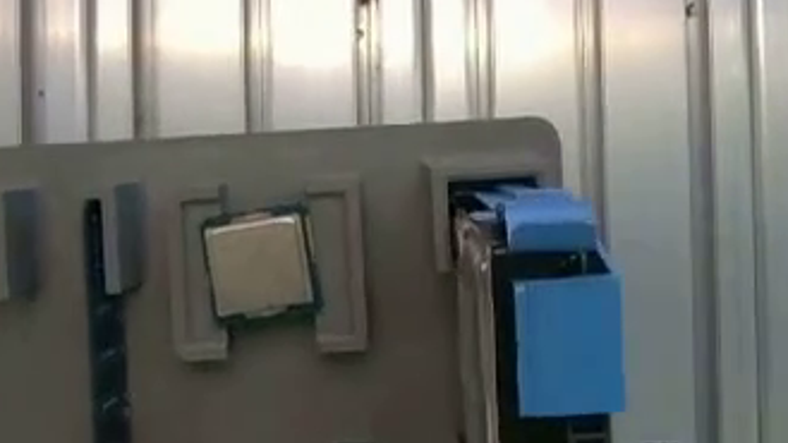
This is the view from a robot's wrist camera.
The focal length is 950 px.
If the camera pans right, does the disk leave the frame later or earlier than whatever is at the centre right now? Answer: later
Which way should a wrist camera swing, right or left, to re-center its view from the disk to the square processor chip seen at (259, 266)? Answer: left
To centre the square processor chip seen at (259, 266) in a zoomed-in view, which direction should the view window pan, right or left? Answer: left
To bring the camera into contact with one of the disk or the square processor chip seen at (259, 266), which needs less travel? Answer: the disk
